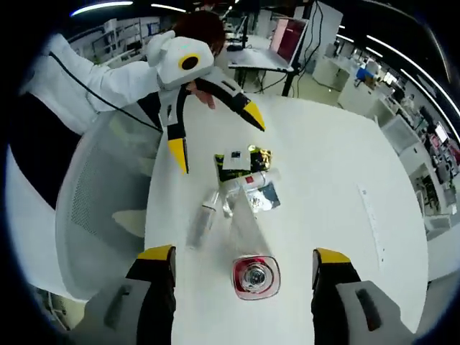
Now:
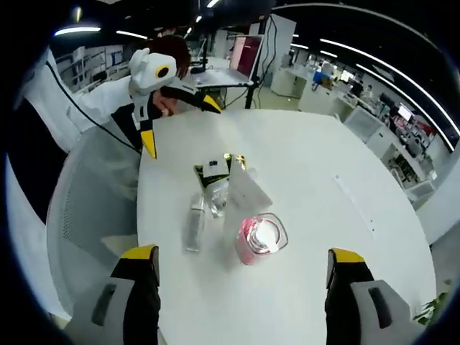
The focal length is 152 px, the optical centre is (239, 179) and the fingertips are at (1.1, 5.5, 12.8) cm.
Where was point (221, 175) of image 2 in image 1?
[241, 170]
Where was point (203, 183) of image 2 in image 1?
[220, 176]
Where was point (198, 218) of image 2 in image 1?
[207, 217]
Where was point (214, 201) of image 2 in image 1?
[228, 199]
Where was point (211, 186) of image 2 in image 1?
[228, 183]
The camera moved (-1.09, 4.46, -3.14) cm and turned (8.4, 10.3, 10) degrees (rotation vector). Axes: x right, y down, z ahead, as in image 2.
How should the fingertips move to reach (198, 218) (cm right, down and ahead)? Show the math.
In image 1: (207, 217)
Lens distortion: small
Without the rotation = (207, 217) rotated by (-8.4, -10.3, -10) degrees = (185, 253)
Shift in y = 253 − 218 = 35 px
Pixels from centre = 253 − 179 = 74 px
Depth = (focal length × move down − pixels from centre × move ahead) / shift = (152 × 4.46 − 74 × (-3.14)) / 35 = (677.92 − (-232.36)) / 35 = 910.28 / 35 = 26.0 cm
Right of the camera ≈ -7.4 cm
Down from the camera ≈ 7.1 cm
From the fingertips = (right, down, depth) − fingertips = (-7.4, 7.1, 26.0) − (1.1, 5.5, 12.8) = (-8.5, 1.6, 13.2) cm
Would the fingertips close on that exact spot? no
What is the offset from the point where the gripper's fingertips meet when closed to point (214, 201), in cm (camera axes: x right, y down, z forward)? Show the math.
In image 1: (228, 199)
Lens distortion: small
Without the rotation = (228, 199) rotated by (-8.4, -10.3, -10) degrees = (205, 227)
Shift in y = 227 − 201 = 26 px
Pixels from centre = 227 − 179 = 48 px
Depth = (focal length × move down − pixels from centre × move ahead) / shift = (152 × 4.46 − 48 × (-3.14)) / 26 = (677.92 − (-150.72)) / 26 = 828.64 / 26 = 31.9 cm
Right of the camera ≈ -5.3 cm
Down from the camera ≈ 4.8 cm
From the fingertips = (right, down, depth) − fingertips = (-5.3, 4.8, 31.9) − (1.1, 5.5, 12.8) = (-6.4, -0.7, 19.1) cm
Would the fingertips close on that exact spot? no
